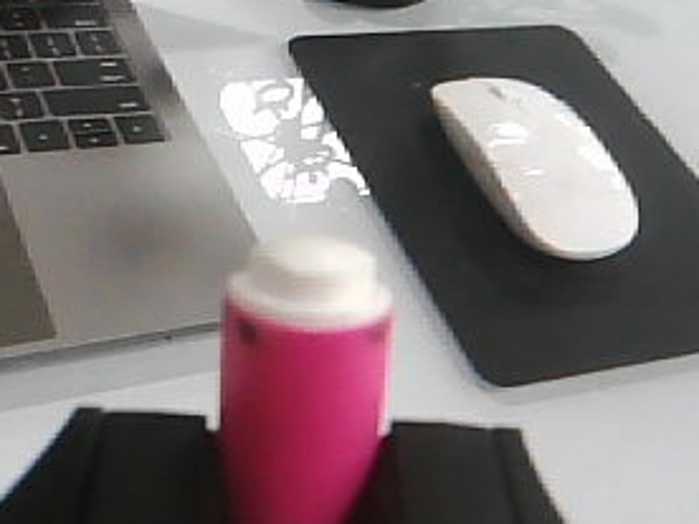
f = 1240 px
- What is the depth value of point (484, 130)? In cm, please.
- ~51.9 centimeters
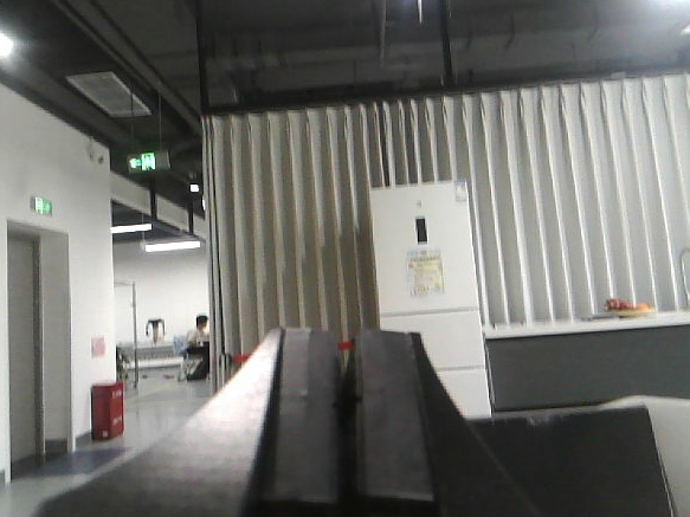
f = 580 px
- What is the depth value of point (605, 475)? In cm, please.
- ~84.4 centimeters
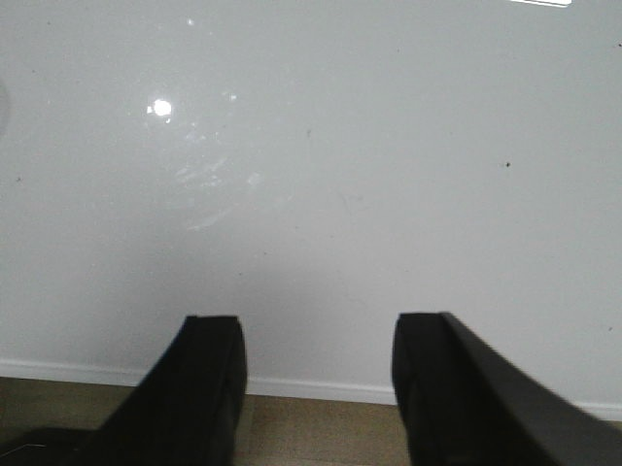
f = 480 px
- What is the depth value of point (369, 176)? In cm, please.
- ~34.8 centimeters
